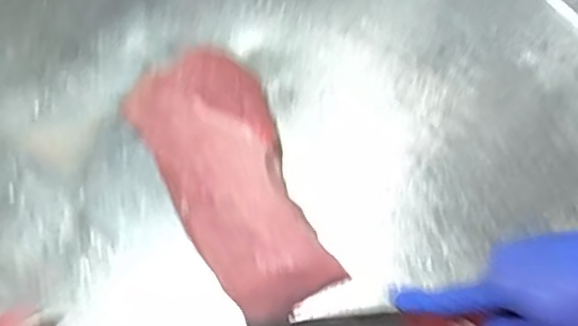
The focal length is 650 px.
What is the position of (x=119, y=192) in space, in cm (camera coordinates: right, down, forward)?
(-16.1, 2.8, 62.3)

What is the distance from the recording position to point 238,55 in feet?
2.19

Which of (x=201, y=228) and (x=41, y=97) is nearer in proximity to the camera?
(x=201, y=228)

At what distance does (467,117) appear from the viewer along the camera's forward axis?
2.041 feet

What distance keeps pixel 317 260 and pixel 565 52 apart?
323mm

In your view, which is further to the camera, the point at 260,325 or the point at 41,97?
the point at 41,97

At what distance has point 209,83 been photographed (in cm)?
59.5

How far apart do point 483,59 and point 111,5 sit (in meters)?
0.38

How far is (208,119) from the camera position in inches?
22.88

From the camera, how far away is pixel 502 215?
1.929 feet

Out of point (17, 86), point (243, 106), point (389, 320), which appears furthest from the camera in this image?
point (17, 86)

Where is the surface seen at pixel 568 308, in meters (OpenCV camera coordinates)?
(0.190, 0.099, 0.438)

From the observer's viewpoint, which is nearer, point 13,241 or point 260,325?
point 260,325

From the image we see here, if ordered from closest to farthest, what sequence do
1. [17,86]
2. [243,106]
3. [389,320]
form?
[389,320], [243,106], [17,86]

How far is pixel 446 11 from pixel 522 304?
326 mm

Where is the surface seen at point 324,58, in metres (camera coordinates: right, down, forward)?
(0.036, -0.106, 0.659)

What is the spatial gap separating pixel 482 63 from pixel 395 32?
91 millimetres

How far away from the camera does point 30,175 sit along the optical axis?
0.63m

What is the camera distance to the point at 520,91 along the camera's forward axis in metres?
0.63

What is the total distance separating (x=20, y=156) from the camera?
0.64 meters

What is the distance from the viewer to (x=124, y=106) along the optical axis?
0.62 m

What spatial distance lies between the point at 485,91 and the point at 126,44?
36.3cm

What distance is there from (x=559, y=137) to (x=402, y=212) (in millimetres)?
168
